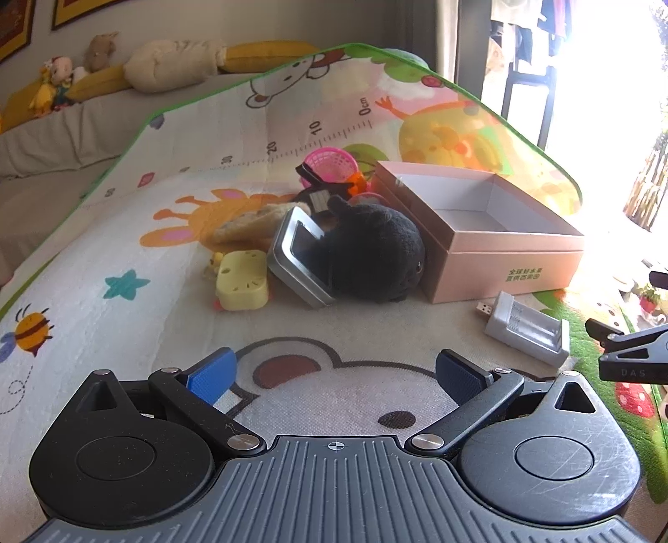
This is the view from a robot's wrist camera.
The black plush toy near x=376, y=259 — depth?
around 22 centimeters
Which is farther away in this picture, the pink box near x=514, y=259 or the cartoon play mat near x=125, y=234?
the cartoon play mat
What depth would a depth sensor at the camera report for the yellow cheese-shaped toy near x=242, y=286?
around 22 centimeters
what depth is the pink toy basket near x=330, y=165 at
around 43 centimeters
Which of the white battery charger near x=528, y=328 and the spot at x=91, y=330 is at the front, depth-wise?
the spot at x=91, y=330
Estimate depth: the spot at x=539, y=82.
around 197 centimeters
